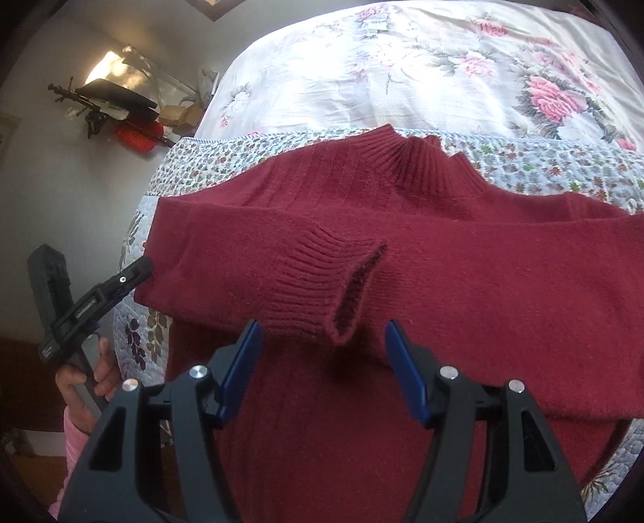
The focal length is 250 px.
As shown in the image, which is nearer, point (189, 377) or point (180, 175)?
point (189, 377)

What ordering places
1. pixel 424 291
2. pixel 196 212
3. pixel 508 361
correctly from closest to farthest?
1. pixel 508 361
2. pixel 424 291
3. pixel 196 212

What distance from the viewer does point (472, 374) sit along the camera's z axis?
0.109 meters

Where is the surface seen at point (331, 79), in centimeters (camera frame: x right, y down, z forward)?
(2.2, -50.6, 53.8)

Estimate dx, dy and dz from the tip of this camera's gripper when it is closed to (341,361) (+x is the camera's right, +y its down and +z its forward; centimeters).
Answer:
(1.1, 2.5, 1.9)

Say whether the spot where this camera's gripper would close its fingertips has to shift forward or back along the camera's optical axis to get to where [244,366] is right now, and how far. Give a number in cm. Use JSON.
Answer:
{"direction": "back", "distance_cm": 4.0}

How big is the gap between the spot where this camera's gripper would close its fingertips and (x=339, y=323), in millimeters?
14

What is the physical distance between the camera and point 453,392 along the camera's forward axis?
2.45 inches

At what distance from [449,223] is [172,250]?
0.903 ft

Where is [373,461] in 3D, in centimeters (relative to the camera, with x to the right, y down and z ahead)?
(3.2, 12.8, 12.0)

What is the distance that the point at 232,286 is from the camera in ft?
0.634

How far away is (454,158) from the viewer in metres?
0.226

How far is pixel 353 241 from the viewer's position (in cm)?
17.2

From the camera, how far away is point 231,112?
0.757 meters

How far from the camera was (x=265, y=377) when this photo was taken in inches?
6.69

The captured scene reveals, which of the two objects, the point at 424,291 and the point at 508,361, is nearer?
the point at 508,361

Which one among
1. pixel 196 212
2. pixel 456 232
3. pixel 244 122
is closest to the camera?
pixel 456 232

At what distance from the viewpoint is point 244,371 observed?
3.50 inches

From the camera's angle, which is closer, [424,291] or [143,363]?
[424,291]

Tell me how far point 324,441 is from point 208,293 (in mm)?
156

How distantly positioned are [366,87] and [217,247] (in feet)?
1.664

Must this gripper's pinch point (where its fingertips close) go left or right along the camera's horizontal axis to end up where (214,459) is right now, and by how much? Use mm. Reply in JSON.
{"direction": "left", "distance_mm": 29}

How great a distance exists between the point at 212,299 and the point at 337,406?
0.137m

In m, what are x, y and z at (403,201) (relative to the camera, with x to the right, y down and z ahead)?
(0.076, -0.060, 0.222)

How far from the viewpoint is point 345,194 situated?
0.238m

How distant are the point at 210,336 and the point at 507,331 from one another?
0.824ft

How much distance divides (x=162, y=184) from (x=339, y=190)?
1.358ft
